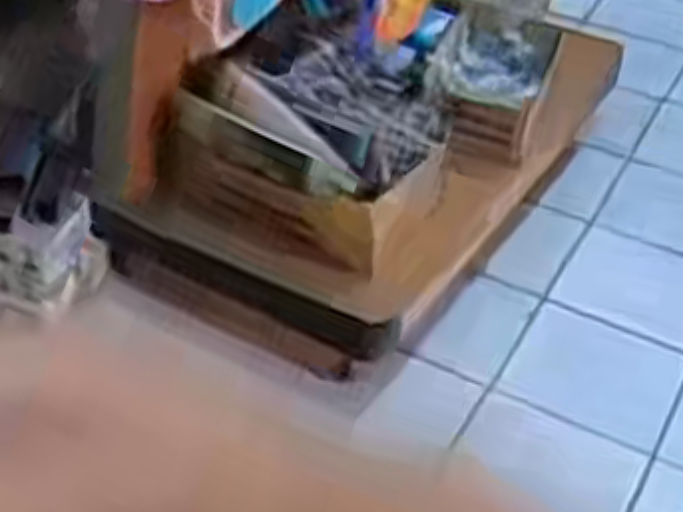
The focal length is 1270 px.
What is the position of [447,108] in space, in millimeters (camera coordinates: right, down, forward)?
(125, -178, 1540)

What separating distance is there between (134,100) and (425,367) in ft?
1.535

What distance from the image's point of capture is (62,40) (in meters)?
1.428

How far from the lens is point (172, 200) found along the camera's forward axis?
1543mm

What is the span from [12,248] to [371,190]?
0.431 metres

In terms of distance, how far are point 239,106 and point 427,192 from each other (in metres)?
0.245

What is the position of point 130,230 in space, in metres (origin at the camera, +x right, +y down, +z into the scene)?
(-0.261, -0.032, 1.545)

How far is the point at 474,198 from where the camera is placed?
61.68 inches

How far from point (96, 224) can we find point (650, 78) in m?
0.955

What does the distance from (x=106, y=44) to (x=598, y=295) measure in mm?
771

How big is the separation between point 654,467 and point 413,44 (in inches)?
23.71

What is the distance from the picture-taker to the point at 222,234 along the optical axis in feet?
4.950

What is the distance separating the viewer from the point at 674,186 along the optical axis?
6.233ft

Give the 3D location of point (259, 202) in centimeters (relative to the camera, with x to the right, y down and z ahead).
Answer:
(-9.7, -6.4, 148.7)

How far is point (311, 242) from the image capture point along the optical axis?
4.956 feet

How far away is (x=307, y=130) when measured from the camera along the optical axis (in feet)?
4.753

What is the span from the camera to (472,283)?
165.1 centimetres

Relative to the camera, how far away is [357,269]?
5.054 ft
